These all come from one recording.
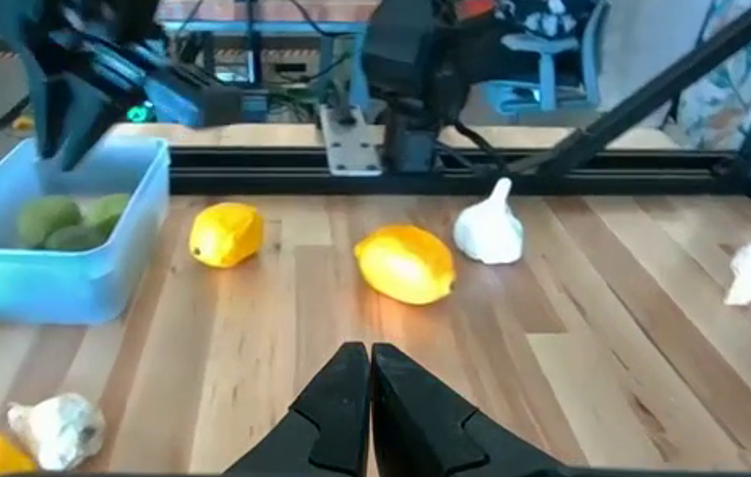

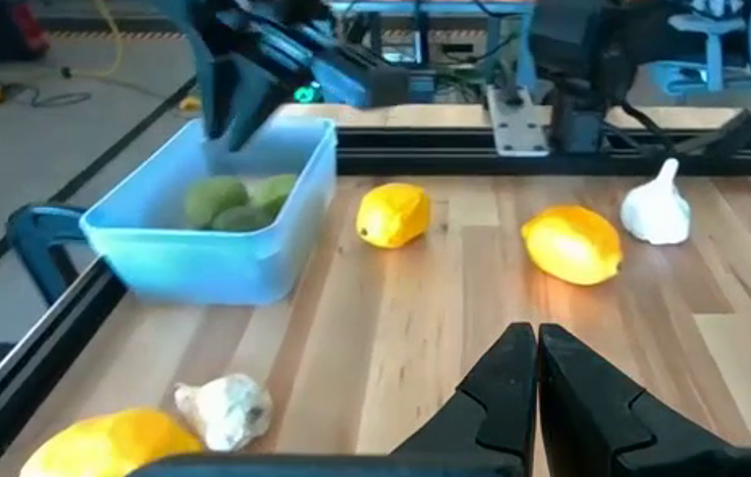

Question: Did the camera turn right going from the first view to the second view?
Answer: no

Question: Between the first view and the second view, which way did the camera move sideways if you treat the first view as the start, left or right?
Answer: left

